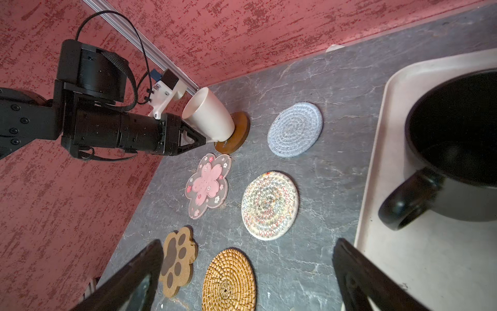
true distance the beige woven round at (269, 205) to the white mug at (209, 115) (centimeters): 19.9
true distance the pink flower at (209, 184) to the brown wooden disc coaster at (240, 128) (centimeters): 14.2
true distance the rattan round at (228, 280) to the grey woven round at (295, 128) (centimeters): 26.1
